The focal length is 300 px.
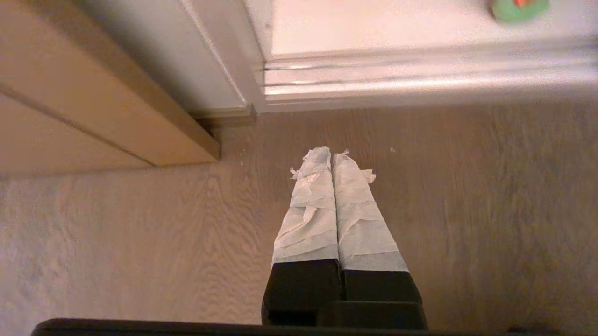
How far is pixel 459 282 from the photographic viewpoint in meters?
0.601

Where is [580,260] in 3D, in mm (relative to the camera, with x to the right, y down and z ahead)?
(551, 172, 591)

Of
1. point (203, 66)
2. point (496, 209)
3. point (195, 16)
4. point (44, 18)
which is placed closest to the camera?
point (44, 18)

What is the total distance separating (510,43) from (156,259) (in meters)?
0.900

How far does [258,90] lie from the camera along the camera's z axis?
64.5 cm

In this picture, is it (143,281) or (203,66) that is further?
(143,281)

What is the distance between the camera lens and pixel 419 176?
660mm

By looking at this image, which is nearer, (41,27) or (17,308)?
(41,27)

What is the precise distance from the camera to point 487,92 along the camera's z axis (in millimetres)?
662

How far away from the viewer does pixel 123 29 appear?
0.432 metres

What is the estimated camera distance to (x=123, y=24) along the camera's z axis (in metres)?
0.424

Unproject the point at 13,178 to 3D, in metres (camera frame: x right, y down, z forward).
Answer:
(-0.713, 0.014, 0.752)

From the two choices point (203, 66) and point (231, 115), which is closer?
point (203, 66)

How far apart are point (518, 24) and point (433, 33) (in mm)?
177

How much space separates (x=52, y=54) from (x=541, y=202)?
0.843 metres

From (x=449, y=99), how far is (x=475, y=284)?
0.397 m

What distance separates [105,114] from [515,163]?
2.564 feet

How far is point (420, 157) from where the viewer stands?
67.1cm

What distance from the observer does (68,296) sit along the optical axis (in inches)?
26.27

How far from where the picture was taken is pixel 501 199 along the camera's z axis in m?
0.633

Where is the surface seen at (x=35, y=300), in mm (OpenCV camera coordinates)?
(-589, 286, 672)

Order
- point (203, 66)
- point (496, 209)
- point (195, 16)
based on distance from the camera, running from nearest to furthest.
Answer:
point (195, 16), point (203, 66), point (496, 209)

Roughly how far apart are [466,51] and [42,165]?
0.960 meters
